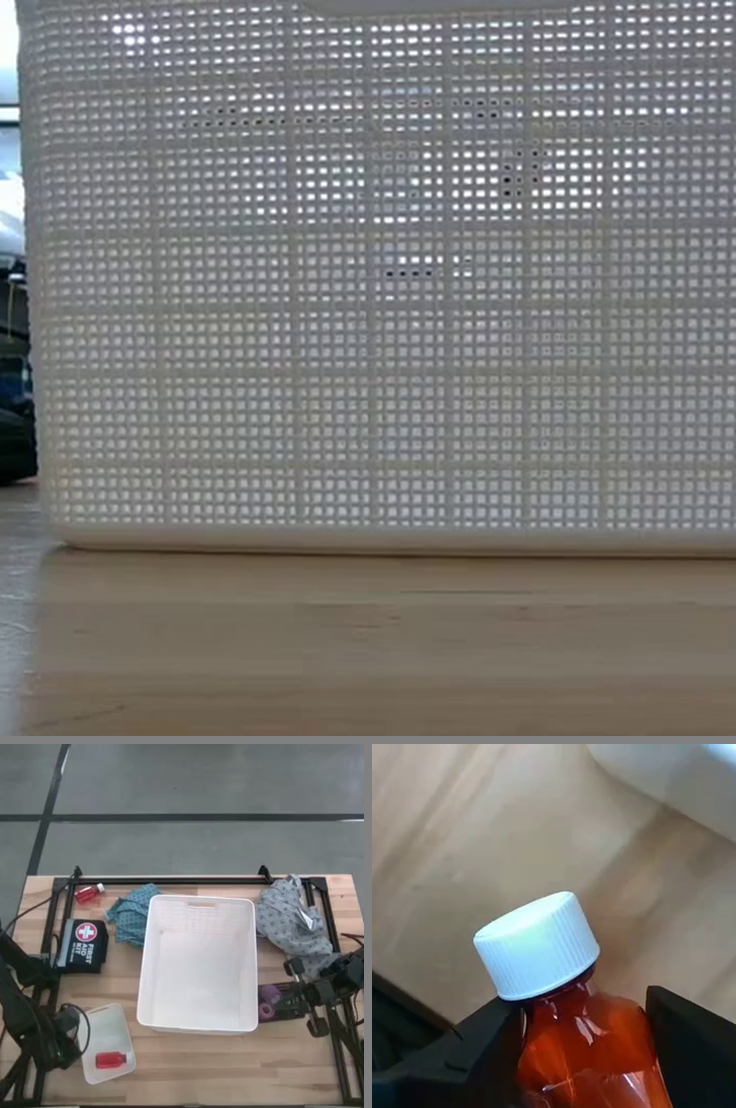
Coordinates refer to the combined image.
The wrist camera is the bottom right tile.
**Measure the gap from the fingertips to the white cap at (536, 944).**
The white cap at (536, 944) is 34 millimeters away.

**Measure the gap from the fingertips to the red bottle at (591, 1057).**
The red bottle at (591, 1057) is 24 millimeters away.

